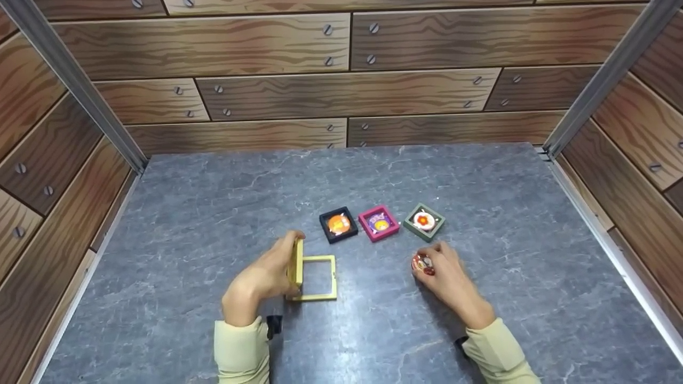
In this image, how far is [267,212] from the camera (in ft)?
2.302

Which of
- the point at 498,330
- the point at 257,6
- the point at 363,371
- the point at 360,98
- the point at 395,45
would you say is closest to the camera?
the point at 498,330

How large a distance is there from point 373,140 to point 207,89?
0.447 m

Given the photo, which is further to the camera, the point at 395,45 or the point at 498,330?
the point at 395,45

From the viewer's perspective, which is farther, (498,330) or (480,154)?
(480,154)

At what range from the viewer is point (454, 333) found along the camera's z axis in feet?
1.745

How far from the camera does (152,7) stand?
1.782 ft

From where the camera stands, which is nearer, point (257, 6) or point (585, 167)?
point (257, 6)

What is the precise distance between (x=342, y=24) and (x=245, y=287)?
0.519 meters

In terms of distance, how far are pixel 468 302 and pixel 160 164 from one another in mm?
814

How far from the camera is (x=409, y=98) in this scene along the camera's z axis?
720mm

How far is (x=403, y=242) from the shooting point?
0.648 meters

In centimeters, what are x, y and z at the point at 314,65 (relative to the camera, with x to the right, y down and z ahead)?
(-3.7, -26.8, 64.6)

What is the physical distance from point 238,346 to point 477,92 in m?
0.733

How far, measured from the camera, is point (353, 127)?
0.786 meters

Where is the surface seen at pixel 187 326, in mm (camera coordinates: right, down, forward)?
(-270, 267, 547)

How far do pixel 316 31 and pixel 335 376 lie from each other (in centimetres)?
64.5

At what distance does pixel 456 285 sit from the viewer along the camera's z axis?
1.597 ft

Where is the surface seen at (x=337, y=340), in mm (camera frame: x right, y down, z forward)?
(12, 281, 526)

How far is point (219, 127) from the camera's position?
77.6cm

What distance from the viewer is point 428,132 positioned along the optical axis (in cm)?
80.6

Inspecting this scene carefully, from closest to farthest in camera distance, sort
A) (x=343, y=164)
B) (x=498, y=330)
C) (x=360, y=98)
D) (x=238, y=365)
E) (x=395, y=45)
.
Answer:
(x=238, y=365), (x=498, y=330), (x=395, y=45), (x=360, y=98), (x=343, y=164)

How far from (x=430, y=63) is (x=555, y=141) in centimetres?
47.4
